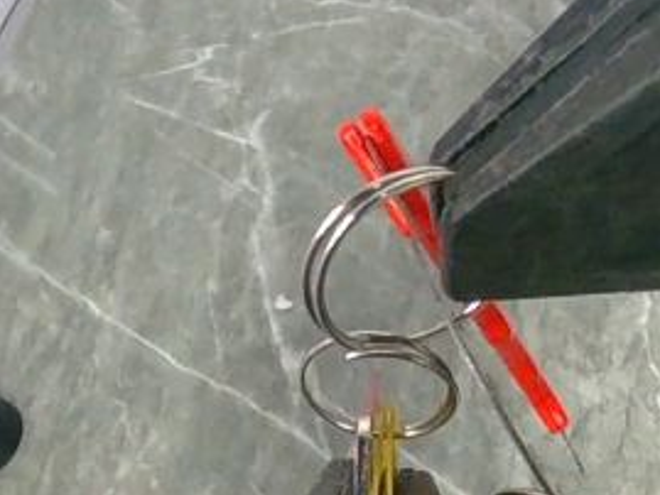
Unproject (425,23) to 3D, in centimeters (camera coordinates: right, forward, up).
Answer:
(5.2, 52.4, 11.7)

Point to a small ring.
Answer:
(376, 385)

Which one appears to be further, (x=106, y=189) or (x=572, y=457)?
(x=106, y=189)

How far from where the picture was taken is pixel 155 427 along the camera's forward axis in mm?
465

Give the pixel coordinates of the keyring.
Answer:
(371, 241)

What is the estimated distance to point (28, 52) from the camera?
627 millimetres

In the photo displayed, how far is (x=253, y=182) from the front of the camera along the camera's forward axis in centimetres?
51.5

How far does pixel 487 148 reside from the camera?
100 millimetres

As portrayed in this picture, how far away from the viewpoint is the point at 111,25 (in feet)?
2.01

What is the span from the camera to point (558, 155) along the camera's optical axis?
8.7 cm

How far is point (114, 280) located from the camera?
51.7cm

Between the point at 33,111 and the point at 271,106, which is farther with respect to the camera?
the point at 33,111

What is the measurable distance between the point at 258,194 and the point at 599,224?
1.388ft

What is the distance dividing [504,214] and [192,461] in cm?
38.0

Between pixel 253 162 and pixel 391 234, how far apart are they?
94 millimetres

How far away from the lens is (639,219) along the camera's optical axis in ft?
0.30

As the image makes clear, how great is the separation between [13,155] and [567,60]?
1.757 ft

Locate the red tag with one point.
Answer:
[501,341]

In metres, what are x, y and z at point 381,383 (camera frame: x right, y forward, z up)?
(0.024, 0.432, -0.062)

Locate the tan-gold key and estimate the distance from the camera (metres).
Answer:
[381, 474], 0.129 metres

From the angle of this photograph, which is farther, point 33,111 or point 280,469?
point 33,111
